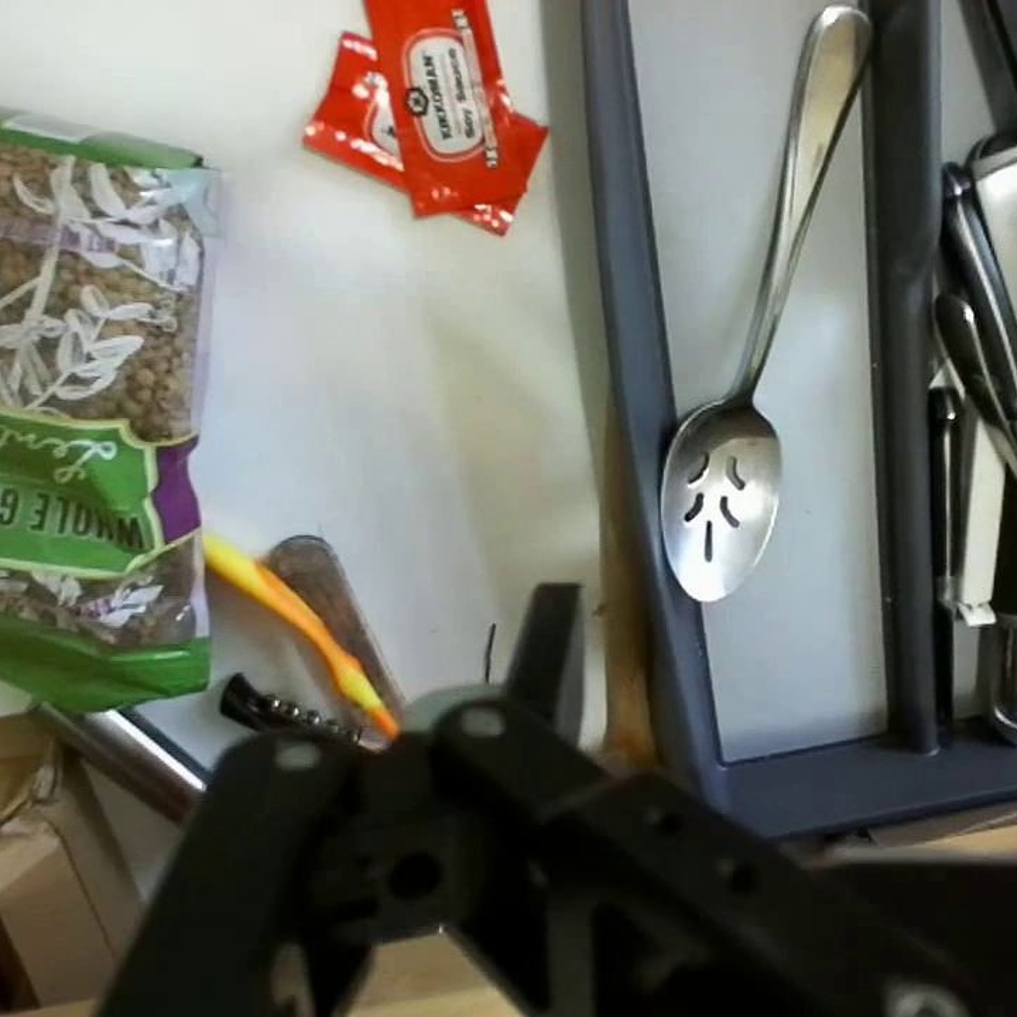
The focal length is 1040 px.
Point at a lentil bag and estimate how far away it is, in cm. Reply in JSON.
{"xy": [55, 411], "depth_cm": 34.4}
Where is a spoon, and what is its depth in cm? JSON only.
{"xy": [722, 496], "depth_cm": 41.8}
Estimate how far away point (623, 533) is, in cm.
43.1
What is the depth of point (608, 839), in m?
0.089
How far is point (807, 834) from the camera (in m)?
0.455
